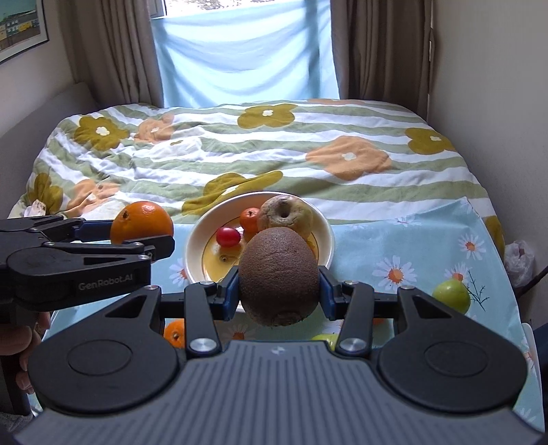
depth separation point (333, 175) to point (181, 153) (metres):
0.22
depth to point (386, 396) (metres):
0.04
point (339, 396) depth estimate (metres):
0.04
